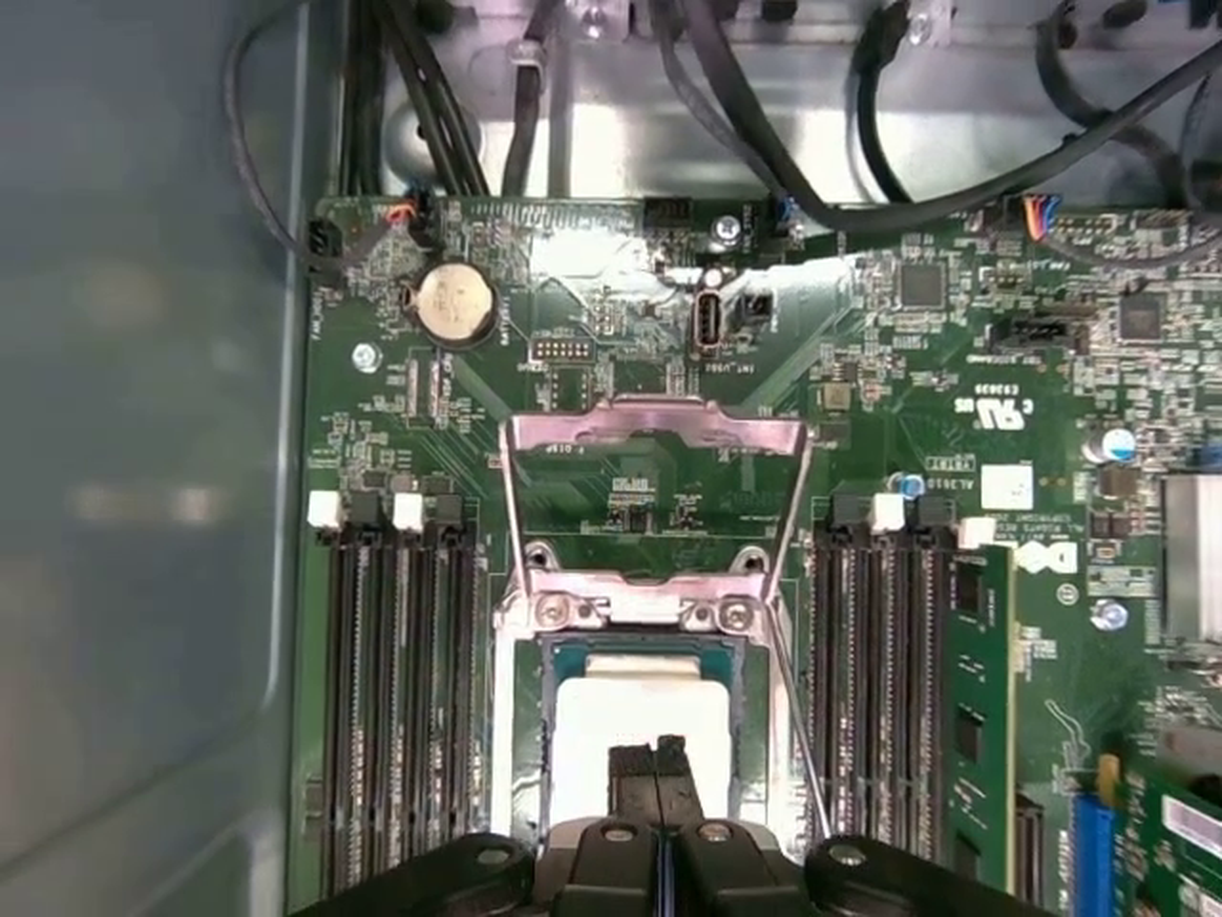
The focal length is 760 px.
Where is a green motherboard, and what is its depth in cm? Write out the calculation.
Pixel: (978, 405)
Edges: (300, 553), (1163, 557)
Apparent size = √((1163 - 300)² + (557 - 553)²) = 863 px
True size ≈ 22.4 cm
Distance from the camera = focal length × true size / apparent size = 760 × 22.4 / 863 = 19.7 cm
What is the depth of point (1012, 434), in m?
0.197
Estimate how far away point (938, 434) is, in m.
0.198
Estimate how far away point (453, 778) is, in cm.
19.3
